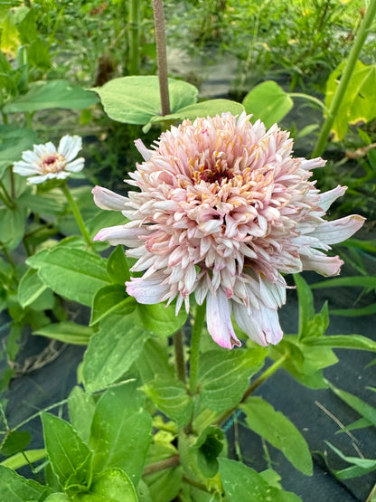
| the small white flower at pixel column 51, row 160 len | 4.3 cm. |
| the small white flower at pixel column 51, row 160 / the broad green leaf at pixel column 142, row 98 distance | 7.9 cm. |
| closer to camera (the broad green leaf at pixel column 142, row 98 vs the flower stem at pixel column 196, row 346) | The flower stem. |
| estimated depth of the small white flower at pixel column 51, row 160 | 41.4 cm. |
